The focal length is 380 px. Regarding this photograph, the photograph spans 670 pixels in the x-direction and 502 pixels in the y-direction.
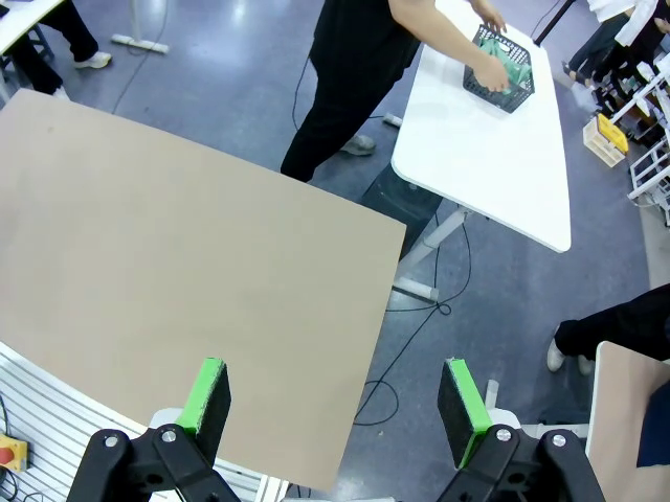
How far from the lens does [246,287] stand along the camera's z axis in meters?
0.725

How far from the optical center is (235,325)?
27.30 inches

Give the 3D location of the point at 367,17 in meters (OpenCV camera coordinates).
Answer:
(0.083, -0.630, 0.849)

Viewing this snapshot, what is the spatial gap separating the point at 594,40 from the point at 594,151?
1.350m

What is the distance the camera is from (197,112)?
6.195 feet

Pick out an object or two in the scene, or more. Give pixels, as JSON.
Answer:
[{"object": "mint green towel", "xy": [515, 73]}, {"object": "basket", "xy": [498, 96]}]

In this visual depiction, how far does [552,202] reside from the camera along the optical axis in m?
1.038

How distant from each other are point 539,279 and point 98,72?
299.8cm

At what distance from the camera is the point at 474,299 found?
1.850 metres

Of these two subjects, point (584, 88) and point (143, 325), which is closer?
point (143, 325)

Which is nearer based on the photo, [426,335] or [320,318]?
[320,318]

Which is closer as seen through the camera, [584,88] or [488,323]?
[488,323]

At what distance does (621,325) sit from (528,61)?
1.147 m

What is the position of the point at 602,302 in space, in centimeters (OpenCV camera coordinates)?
(177.8, 29.8, 208.0)

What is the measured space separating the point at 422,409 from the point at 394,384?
182mm

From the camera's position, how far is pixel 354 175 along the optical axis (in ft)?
6.417

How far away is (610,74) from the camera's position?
2.983 meters

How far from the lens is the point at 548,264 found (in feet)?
6.763
